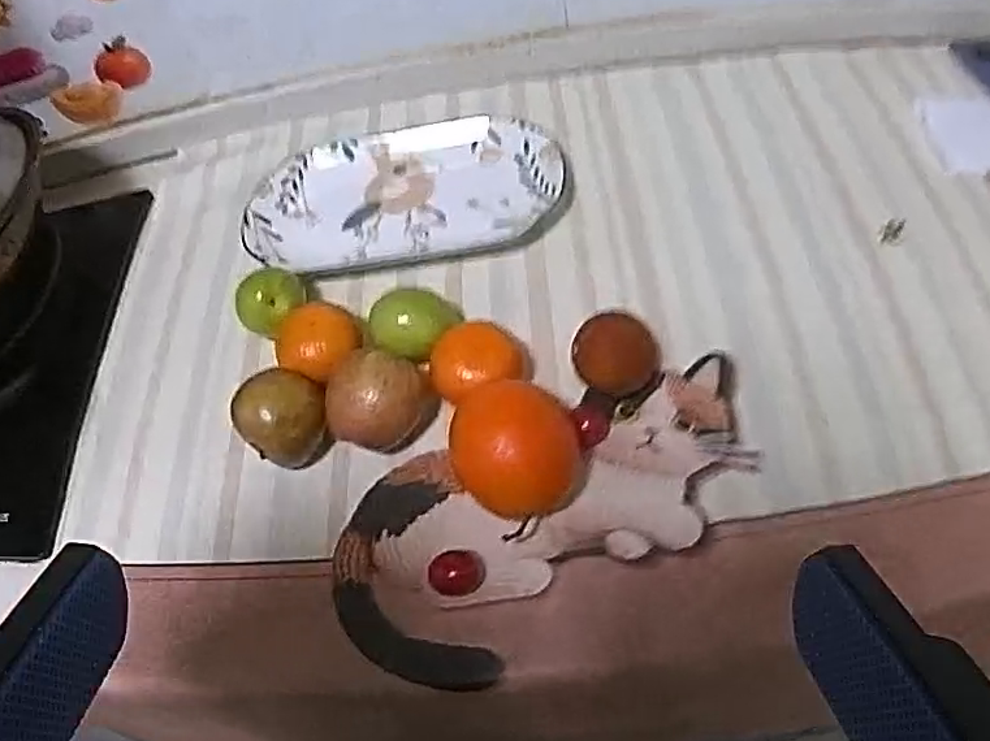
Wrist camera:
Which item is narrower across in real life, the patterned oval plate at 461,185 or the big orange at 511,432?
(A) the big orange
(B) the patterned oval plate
(A)
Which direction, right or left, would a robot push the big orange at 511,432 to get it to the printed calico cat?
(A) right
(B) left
(A)
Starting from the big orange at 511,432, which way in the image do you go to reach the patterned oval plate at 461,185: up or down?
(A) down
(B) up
(B)
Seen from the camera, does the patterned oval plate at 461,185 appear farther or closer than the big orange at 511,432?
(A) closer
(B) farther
(B)
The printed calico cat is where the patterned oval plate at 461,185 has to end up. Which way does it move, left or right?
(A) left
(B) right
(B)
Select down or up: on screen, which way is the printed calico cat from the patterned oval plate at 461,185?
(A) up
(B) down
(B)
